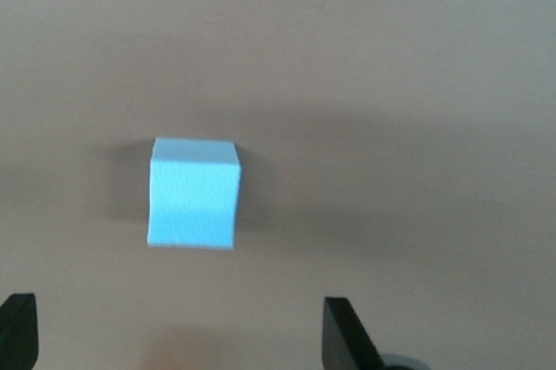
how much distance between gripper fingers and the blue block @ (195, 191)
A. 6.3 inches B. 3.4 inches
A
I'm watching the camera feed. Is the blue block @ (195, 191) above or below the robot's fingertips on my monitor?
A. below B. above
B
